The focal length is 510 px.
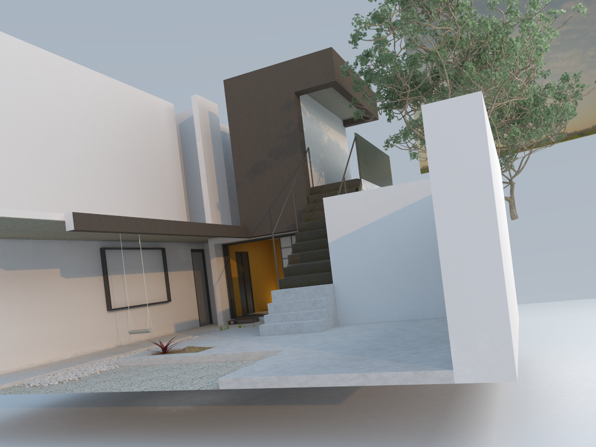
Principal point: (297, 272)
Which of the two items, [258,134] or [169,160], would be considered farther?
[169,160]

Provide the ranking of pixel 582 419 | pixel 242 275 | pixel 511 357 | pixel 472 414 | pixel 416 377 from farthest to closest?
pixel 242 275, pixel 472 414, pixel 582 419, pixel 416 377, pixel 511 357

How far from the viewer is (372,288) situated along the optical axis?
8.70m

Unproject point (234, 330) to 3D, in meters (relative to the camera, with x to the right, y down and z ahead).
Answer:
(-1.29, 1.18, 10.43)

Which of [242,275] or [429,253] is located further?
[242,275]

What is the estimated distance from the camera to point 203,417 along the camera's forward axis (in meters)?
6.73

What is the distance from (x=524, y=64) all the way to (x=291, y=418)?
329 inches

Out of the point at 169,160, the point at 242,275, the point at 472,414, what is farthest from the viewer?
the point at 242,275

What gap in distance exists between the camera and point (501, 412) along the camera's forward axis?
5.44 meters

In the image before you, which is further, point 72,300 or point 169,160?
point 169,160

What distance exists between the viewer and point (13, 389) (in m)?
6.85

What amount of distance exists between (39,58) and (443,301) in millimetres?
8513

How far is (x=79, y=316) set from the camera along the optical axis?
9.72 m

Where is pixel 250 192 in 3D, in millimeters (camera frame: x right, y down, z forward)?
(-1104, -1856, 11963)

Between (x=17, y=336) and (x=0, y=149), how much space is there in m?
3.14

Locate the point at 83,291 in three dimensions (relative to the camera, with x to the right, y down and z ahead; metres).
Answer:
(-4.13, 0.37, 9.89)

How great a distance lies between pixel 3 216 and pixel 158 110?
6.95 meters

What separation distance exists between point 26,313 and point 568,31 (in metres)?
20.1

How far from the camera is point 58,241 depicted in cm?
948

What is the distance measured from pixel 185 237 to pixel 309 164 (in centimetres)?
330

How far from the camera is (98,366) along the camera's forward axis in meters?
7.97

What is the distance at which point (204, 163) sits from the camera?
12795 millimetres

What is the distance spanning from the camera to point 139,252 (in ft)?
37.6
